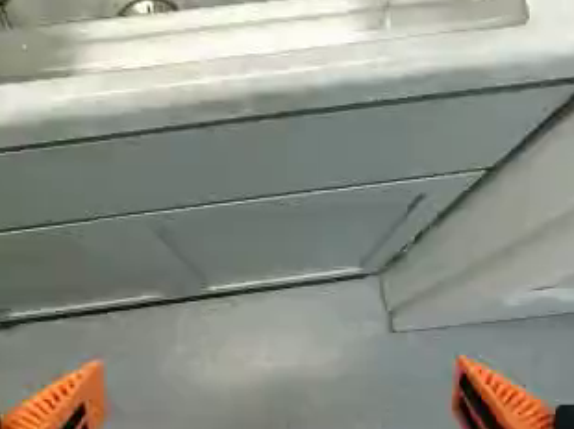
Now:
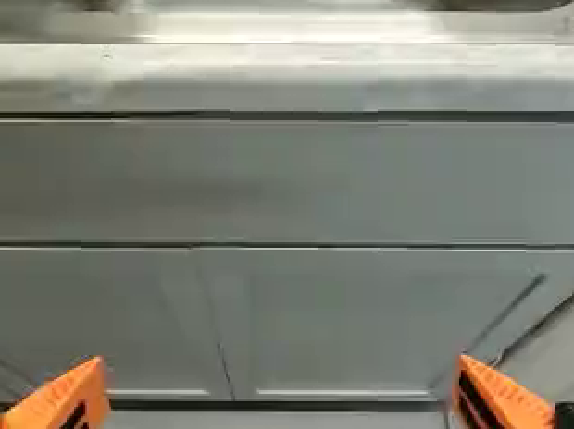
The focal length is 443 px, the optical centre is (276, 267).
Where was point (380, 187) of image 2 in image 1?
[245, 164]
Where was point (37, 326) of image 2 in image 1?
out of view
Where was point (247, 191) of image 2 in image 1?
[122, 182]
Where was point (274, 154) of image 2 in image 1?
[134, 159]
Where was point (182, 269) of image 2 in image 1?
[93, 233]
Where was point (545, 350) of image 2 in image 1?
[443, 239]
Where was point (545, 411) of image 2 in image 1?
moved
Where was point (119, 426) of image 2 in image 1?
[94, 328]
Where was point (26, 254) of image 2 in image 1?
out of view
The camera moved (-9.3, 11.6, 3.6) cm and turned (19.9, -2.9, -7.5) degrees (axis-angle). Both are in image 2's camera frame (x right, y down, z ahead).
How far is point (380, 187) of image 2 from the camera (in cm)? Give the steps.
Match in image 1: (245, 164)
Lens distortion: small
Corrected for the turn = (245, 164) rotated by (-19.9, 2.9, 7.5) degrees = (271, 318)
Disparity in y = 318 - 187 = 131 px
Pixels from centre = 318 - 267 = 51 px
Depth = (focal length · move down - pixels from centre · move ahead) / disparity = (443 · 11.6 - 51 · 3.6) / 131 = (5138.8 - 183.6) / 131 = 4955.2 / 131 = 37.8 cm
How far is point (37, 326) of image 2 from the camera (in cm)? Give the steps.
Match in image 1: out of view, so can't triangulate
Depth ≈ 63.3 cm
